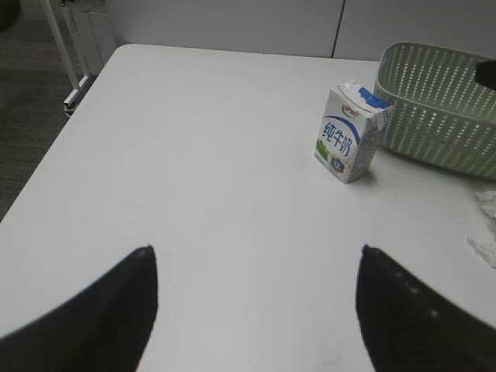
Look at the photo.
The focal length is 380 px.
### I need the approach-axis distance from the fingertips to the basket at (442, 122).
The gripper's remaining advance to be level with the basket at (442, 122) is 33.8 centimeters.

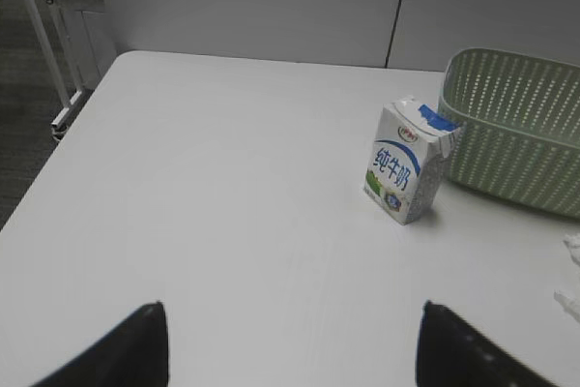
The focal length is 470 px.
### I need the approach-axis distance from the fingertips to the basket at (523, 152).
The gripper's remaining advance to be level with the basket at (523, 152) is 34.0 centimeters.

